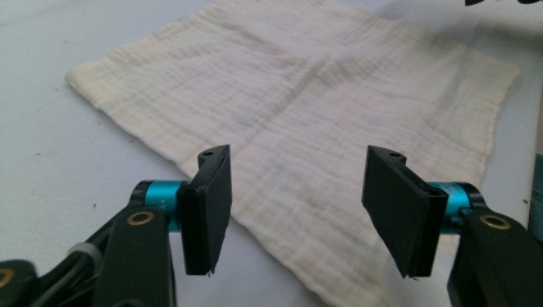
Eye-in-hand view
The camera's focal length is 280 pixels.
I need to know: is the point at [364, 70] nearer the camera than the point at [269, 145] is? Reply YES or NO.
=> NO.
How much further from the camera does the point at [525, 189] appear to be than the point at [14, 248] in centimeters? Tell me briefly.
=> Depth-wise, the point at [525, 189] exceeds the point at [14, 248] by 4.1 centimeters.
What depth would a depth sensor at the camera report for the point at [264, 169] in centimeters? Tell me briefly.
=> The distance from the camera to the point at [264, 169] is 17.4 centimeters.
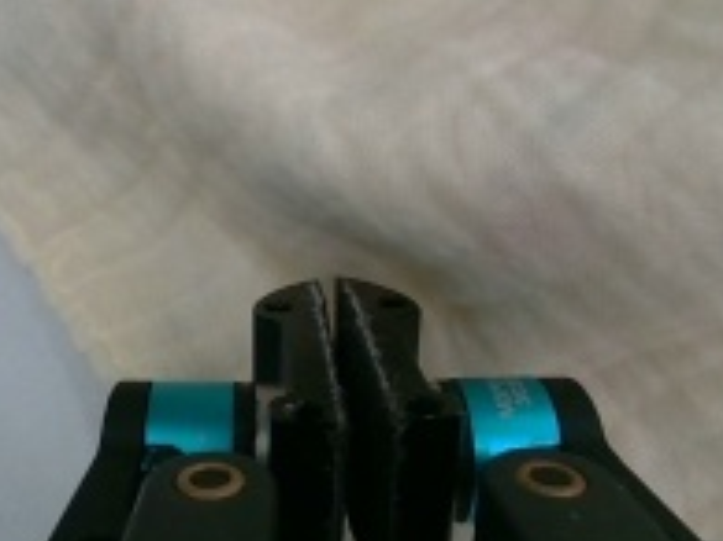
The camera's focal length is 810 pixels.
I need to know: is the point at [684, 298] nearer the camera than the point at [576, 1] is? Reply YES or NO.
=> YES.
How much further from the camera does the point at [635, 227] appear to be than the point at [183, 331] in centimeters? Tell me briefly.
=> Depth-wise, the point at [635, 227] exceeds the point at [183, 331] by 2.5 centimeters.
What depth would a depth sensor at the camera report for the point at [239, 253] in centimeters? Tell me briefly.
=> The distance from the camera to the point at [239, 253] is 10.8 centimeters.
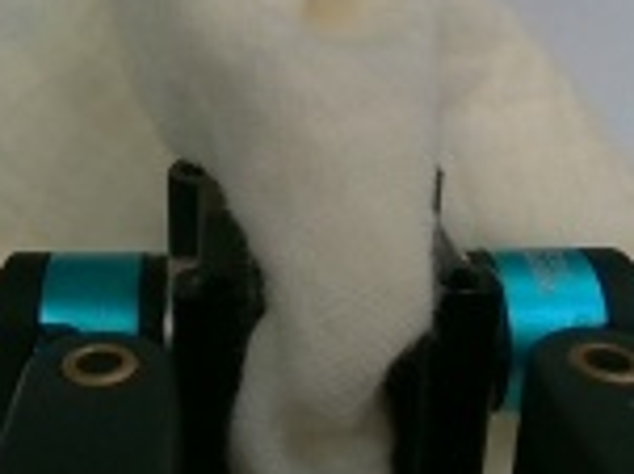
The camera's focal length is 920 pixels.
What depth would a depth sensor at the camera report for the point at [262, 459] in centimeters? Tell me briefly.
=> The distance from the camera to the point at [262, 459] is 8.5 centimeters.
